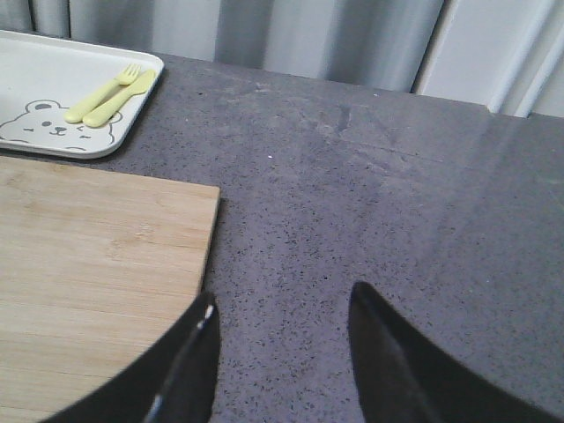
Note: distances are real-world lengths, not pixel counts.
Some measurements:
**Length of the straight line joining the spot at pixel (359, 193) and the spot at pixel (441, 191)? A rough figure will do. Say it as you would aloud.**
One hundred two millimetres.

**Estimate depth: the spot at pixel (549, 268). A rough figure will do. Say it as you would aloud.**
Four hundred twenty millimetres.

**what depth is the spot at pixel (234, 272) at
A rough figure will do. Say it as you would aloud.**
Three hundred fifty-four millimetres.

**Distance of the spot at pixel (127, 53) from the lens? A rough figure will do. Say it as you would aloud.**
Six hundred twenty-seven millimetres.

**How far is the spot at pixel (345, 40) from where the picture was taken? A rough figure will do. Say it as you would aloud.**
Six hundred eighty-five millimetres.

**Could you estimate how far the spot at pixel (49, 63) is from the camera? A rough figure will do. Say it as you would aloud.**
Five hundred eighty-three millimetres.

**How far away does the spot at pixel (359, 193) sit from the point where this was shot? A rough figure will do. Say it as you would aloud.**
Four hundred sixty-eight millimetres.

